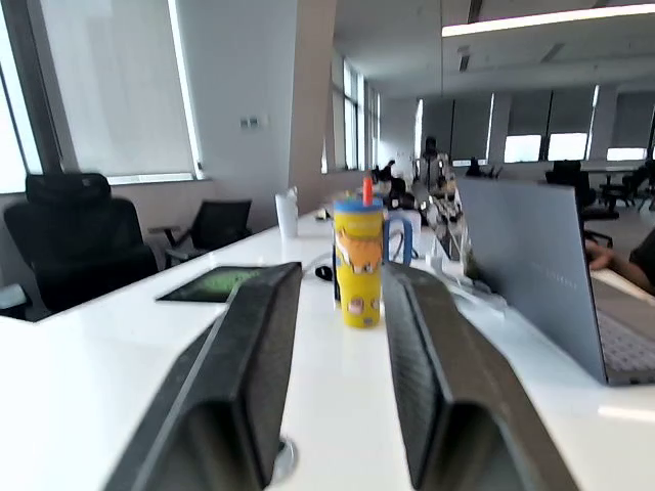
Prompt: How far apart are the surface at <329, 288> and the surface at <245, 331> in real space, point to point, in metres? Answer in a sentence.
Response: Between the surface at <329, 288> and the surface at <245, 331>, the distance is 0.65 metres.

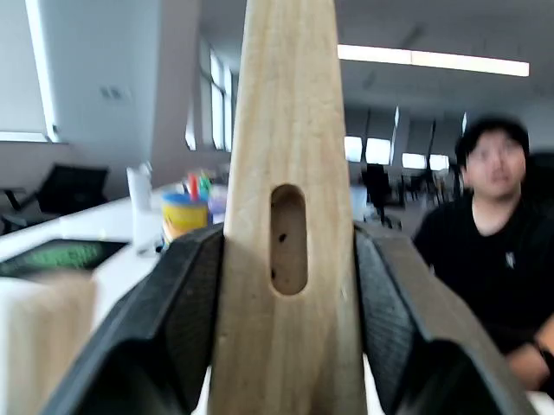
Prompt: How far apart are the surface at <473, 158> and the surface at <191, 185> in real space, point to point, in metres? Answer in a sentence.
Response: Between the surface at <473, 158> and the surface at <191, 185>, the distance is 0.80 metres.

